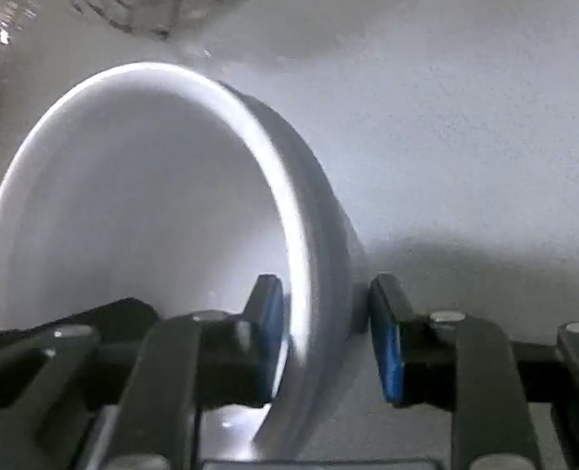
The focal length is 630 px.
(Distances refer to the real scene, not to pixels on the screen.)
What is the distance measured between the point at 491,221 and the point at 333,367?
10.1 centimetres

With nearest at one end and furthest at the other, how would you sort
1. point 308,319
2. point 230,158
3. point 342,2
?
point 308,319, point 230,158, point 342,2

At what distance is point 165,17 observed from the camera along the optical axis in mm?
313

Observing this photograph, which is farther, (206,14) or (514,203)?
(206,14)

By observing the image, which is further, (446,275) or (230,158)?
(446,275)

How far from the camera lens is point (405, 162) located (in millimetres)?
225

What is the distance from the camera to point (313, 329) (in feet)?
0.37

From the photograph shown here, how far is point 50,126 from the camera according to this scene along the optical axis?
16.0 centimetres

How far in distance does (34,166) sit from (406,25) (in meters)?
0.15

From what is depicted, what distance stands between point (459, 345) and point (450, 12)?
175 mm

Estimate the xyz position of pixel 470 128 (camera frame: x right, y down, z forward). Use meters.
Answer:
(0.064, -0.037, 0.213)

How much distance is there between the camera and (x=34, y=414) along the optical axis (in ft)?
0.23

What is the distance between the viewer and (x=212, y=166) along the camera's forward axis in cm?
17.4

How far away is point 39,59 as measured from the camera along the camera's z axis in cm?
37.9

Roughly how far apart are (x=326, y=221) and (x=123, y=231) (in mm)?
84

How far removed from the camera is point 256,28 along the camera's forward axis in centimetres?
27.8

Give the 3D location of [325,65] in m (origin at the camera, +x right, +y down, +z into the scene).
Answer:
(0.015, -0.071, 0.253)

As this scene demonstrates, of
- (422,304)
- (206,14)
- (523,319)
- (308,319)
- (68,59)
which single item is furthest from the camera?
(68,59)

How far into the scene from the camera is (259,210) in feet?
0.59

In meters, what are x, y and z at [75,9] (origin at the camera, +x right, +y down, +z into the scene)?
(-0.141, -0.143, 0.370)

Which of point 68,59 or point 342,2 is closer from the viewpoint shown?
point 342,2

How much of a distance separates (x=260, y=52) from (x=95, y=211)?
0.420 feet

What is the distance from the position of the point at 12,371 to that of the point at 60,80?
0.31m
